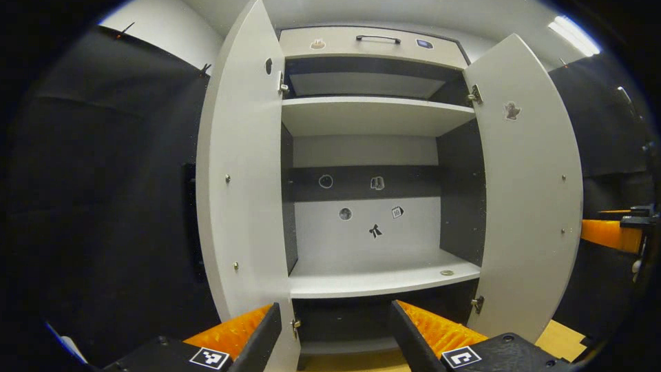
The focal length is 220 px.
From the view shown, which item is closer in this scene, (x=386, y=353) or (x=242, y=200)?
(x=242, y=200)

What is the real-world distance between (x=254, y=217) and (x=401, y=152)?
0.52m

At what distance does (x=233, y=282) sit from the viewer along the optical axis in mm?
178

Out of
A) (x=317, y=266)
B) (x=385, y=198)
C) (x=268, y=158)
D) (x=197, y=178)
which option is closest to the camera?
(x=197, y=178)

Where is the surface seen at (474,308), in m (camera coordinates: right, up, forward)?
(0.355, -0.331, 0.378)

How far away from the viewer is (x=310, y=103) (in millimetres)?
401

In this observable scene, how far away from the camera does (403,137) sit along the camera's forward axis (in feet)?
2.13

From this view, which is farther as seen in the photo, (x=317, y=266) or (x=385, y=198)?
(x=385, y=198)

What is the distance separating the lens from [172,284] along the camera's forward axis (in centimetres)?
63.4

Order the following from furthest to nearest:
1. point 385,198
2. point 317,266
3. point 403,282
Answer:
point 385,198, point 317,266, point 403,282

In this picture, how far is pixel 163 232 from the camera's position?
2.123 feet

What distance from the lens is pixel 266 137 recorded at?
32.0cm

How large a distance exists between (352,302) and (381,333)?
0.662ft

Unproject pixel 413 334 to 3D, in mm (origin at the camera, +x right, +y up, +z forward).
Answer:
(44, -88, 87)

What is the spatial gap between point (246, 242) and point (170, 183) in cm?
71.7

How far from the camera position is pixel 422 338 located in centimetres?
8.0

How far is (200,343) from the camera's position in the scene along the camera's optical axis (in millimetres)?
72

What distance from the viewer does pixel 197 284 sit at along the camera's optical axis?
77.7 centimetres

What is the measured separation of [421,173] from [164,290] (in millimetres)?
1050

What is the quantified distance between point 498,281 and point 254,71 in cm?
60.4

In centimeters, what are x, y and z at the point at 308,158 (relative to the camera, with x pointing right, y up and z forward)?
(-6.5, 9.2, 64.0)

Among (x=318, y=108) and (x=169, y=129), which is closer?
(x=318, y=108)

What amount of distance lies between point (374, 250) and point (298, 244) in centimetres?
23.5
